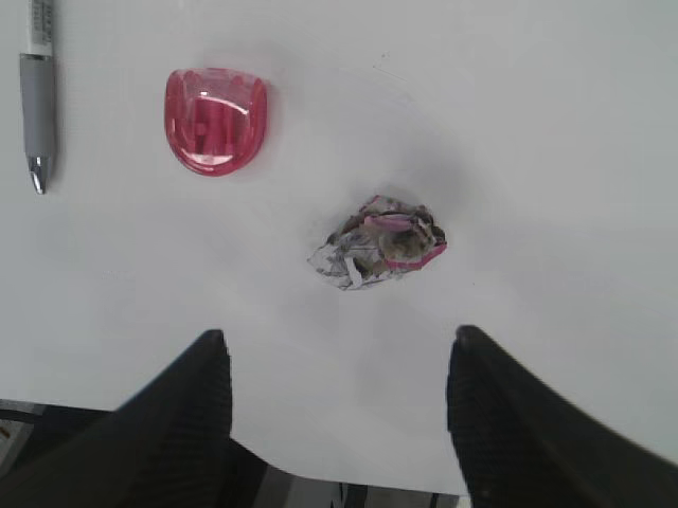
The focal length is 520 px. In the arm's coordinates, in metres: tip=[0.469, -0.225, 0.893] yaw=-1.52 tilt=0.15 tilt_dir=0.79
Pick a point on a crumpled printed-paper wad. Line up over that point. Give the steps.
Crumpled printed-paper wad: pixel (378, 241)
Where the gripper would land: (354, 229)
Offset right in the image ≈ 0.010 m
Offset up in the image ≈ -0.003 m
Image right, in the arm's axes = (cos(yaw), sin(yaw)) = (cos(-1.52), sin(-1.52)) = (0.051, -0.999)
Image up, in the arm's axes = (-sin(yaw), cos(yaw)) = (0.999, 0.051)
Move = offset right · image right + offset up · image up = 0.010 · (0.051, -0.999) + (-0.003) · (0.999, 0.051) = (-0.002, -0.010) m
Target = tip + move = (0.469, -0.225) + (-0.002, -0.010) = (0.467, -0.235) m
Length of the move = √((-0.002)² + (-0.010)²) = 0.010 m
Lined up before moving (within 0.02 m)? 0.010 < 0.02, so yes
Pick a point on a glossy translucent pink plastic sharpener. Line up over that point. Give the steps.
Glossy translucent pink plastic sharpener: pixel (214, 119)
Where the gripper would land: (354, 229)
Offset right in the image ≈ -0.054 m
Offset up in the image ≈ 0.042 m
Image right, in the arm's axes = (cos(yaw), sin(yaw)) = (cos(-1.52), sin(-1.52)) = (0.051, -0.999)
Image up, in the arm's axes = (-sin(yaw), cos(yaw)) = (0.999, 0.051)
Move = offset right · image right + offset up · image up = -0.054 · (0.051, -0.999) + 0.042 · (0.999, 0.051) = (0.039, 0.056) m
Target = tip + move = (0.469, -0.225) + (0.039, 0.056) = (0.508, -0.169) m
Length of the move = √(0.039² + 0.056²) = 0.068 m
Lined up before moving (within 0.02 m)? 0.068 ≥ 0.02, so no
